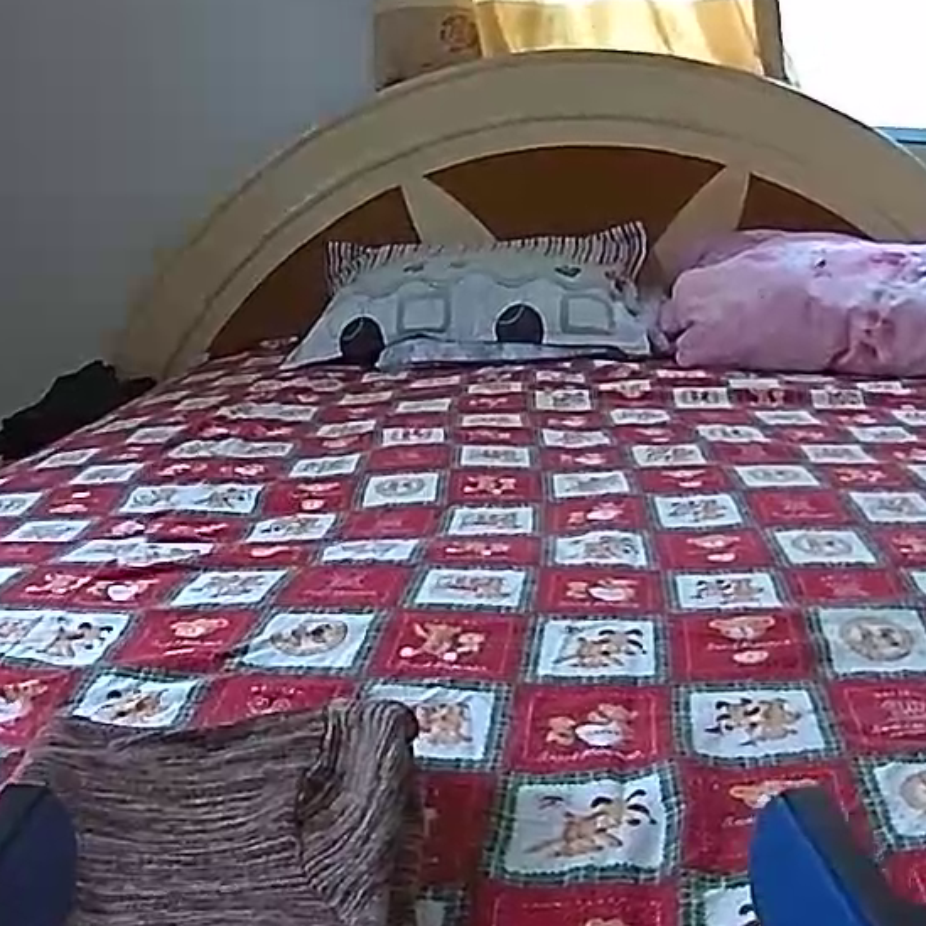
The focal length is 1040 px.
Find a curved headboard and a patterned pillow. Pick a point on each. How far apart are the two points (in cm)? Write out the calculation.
Curved headboard: at (565, 117), depth ≈ 182.1 cm
Patterned pillow: at (483, 309), depth ≈ 167.8 cm
Difference in the image plane ≈ 44.2 cm
Depth difference = 182.1 - 167.8 = 14.3 cm
Distance = sqrt(difference in the image plane^2 + depth difference^2) = sqrt(44.2^2 + 14.3^2) = 46.5 cm
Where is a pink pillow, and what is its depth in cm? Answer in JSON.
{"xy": [834, 301], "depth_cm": 147.0}
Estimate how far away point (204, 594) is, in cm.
77.8
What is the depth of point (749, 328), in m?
1.507
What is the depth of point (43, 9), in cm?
199.5
